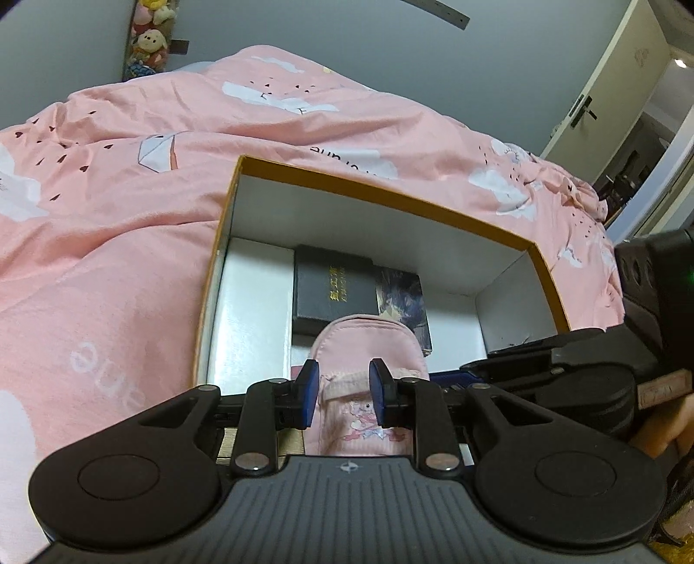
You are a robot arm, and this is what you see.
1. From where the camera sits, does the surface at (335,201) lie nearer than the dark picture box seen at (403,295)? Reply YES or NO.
YES
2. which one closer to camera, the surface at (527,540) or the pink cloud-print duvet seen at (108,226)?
The surface at (527,540)
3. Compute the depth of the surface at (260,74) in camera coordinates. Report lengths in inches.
Approximately 25.1 in
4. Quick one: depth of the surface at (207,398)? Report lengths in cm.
Approximately 8.6 cm
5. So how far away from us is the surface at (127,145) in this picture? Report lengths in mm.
Approximately 289 mm
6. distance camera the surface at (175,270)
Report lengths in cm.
Approximately 20.5 cm
